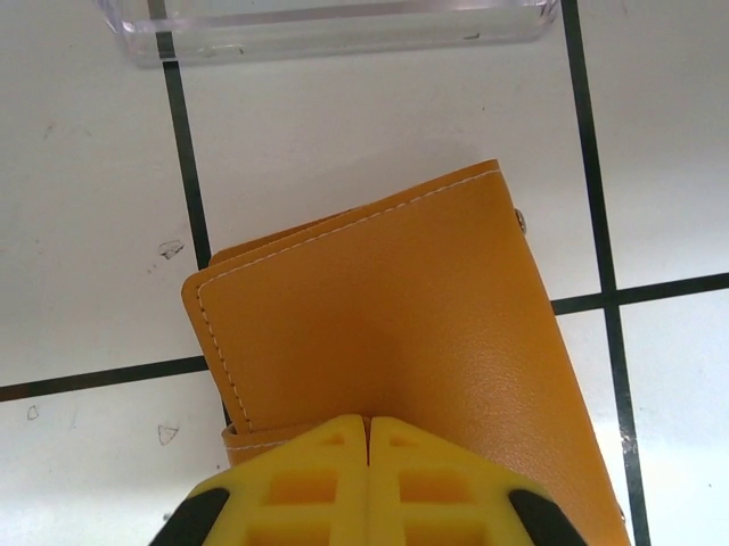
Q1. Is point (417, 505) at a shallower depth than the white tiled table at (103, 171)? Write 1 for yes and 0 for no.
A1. 1

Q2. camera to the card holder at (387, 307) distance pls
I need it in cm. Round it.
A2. About 9 cm

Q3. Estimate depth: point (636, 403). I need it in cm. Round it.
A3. About 11 cm

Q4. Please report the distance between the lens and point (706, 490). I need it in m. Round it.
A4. About 0.12 m

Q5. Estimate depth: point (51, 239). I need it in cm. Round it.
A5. About 11 cm

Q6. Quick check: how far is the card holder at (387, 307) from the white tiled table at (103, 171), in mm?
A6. About 80 mm

